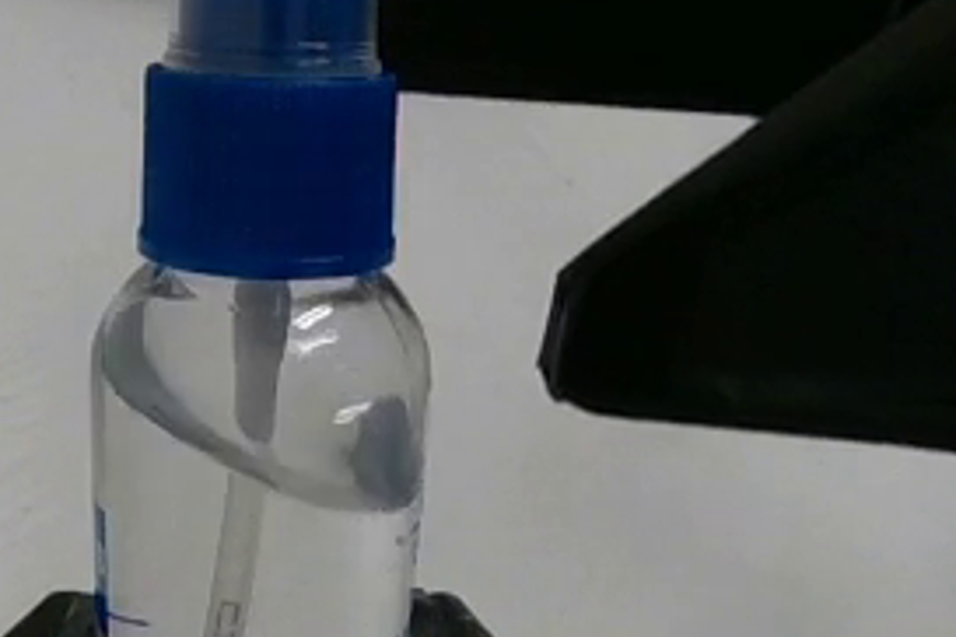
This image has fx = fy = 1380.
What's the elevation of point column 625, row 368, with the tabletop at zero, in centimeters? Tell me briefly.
Its height is 24 cm.
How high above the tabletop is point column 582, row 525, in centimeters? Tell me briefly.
Its height is 0 cm.
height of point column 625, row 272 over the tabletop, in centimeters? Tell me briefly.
It's 24 cm up.
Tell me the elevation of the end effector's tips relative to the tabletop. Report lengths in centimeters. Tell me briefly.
The drop is 18 cm.
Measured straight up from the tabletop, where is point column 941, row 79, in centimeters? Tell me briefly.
Its height is 26 cm.
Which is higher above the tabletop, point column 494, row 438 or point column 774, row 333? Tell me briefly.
Point column 774, row 333 is higher.
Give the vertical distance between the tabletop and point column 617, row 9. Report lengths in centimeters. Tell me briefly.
Its height is 21 cm.
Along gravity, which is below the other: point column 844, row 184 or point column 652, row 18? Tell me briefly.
Point column 652, row 18 is lower.
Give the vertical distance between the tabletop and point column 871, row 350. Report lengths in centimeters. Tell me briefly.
It's 25 cm up.
